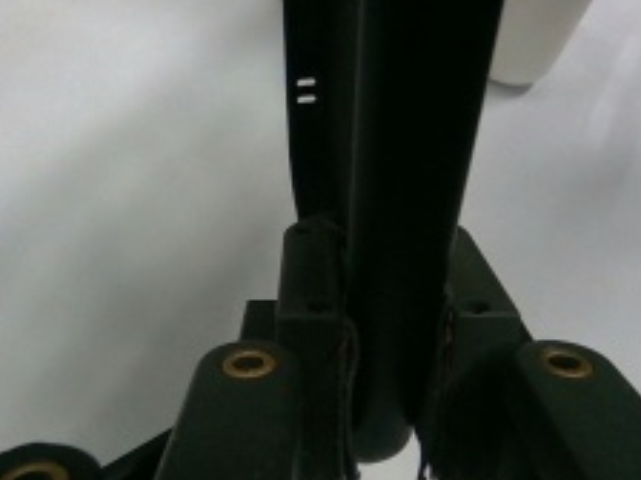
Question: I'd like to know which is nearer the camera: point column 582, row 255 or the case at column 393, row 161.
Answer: the case at column 393, row 161

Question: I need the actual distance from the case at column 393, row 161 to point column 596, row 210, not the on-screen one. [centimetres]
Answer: 22cm

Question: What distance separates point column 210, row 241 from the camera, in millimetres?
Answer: 220mm

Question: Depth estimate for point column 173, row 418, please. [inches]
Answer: 7in

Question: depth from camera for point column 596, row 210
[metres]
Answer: 0.25m

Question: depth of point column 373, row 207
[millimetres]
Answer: 68mm

